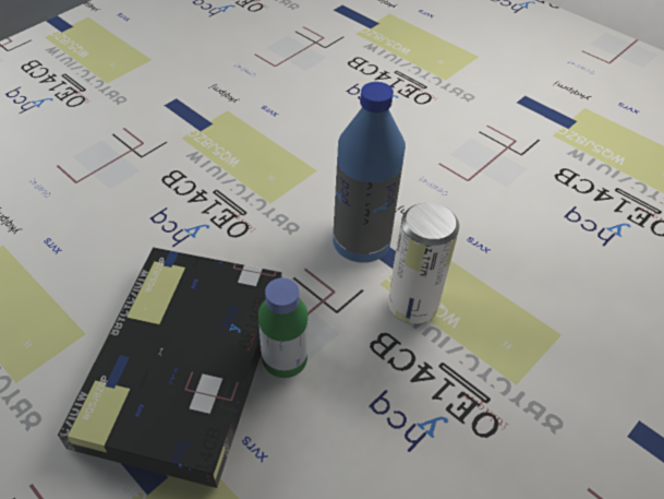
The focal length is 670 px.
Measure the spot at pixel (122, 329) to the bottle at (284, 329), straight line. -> 0.173 metres
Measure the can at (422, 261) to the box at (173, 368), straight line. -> 0.254 metres
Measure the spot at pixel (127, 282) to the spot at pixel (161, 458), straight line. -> 0.230 metres
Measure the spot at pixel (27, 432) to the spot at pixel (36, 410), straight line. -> 0.024 metres
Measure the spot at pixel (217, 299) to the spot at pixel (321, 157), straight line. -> 0.276 metres
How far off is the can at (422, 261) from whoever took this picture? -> 0.628 metres
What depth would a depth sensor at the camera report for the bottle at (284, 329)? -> 0.600 metres
